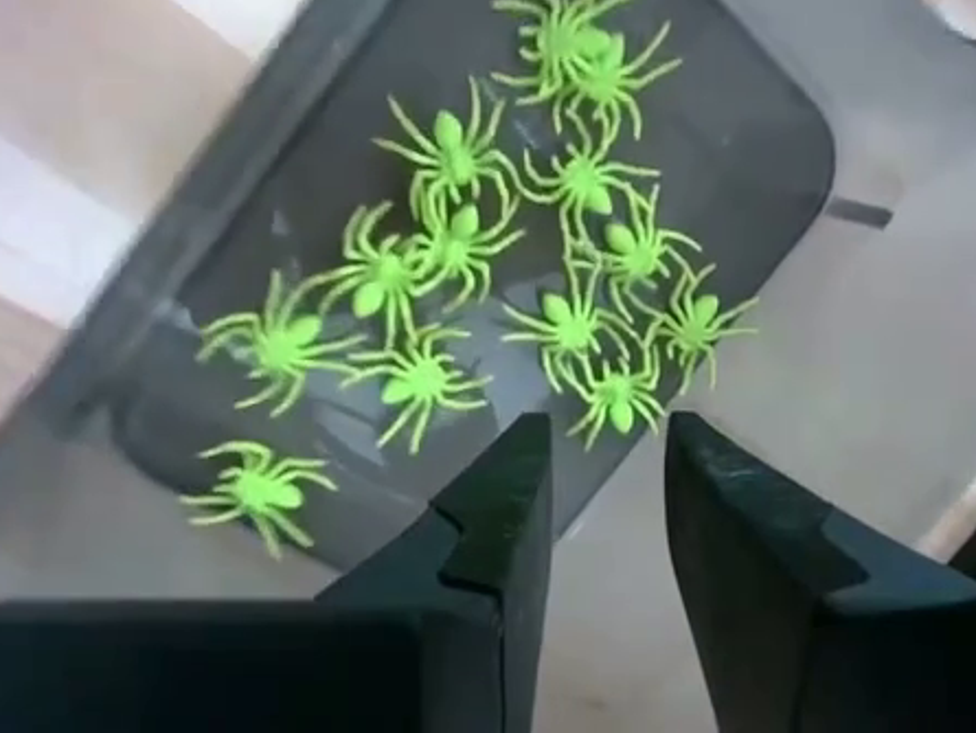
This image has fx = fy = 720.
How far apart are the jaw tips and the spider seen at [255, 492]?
0.108 m.
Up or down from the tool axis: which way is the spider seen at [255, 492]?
Down.
